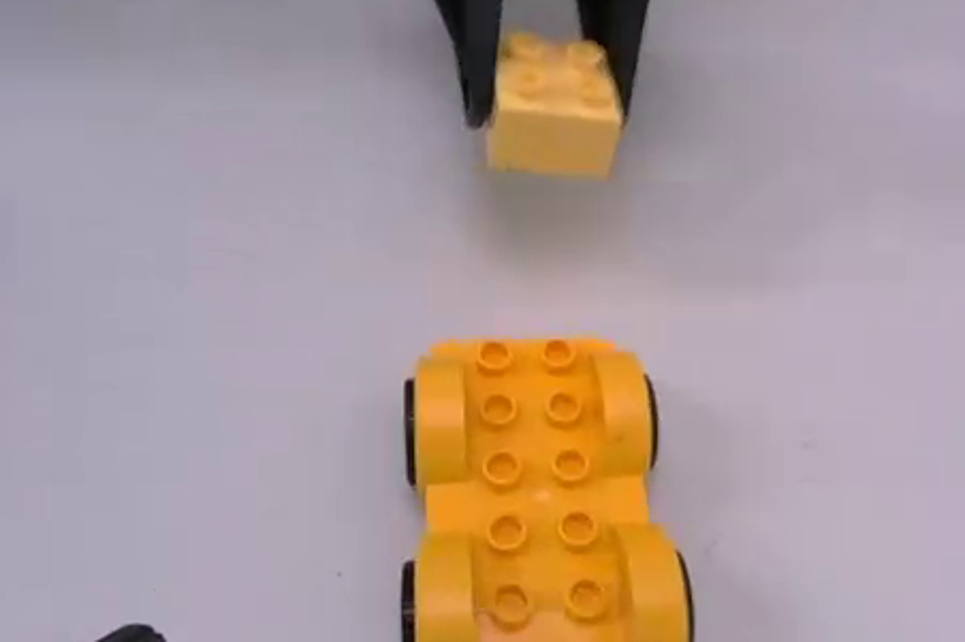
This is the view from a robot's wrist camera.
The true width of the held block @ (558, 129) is 32 mm.
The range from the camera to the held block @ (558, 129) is 210 mm.
